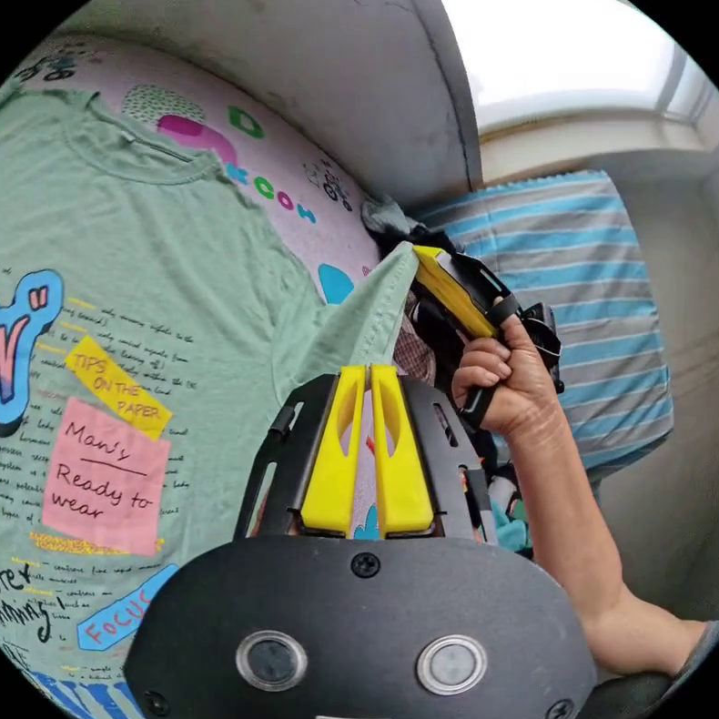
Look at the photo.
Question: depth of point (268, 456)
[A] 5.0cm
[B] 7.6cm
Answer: B

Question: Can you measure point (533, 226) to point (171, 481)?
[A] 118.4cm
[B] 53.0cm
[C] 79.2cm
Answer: A

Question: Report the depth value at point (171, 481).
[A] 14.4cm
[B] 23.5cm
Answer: A

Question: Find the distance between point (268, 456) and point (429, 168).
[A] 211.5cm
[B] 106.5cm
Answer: B

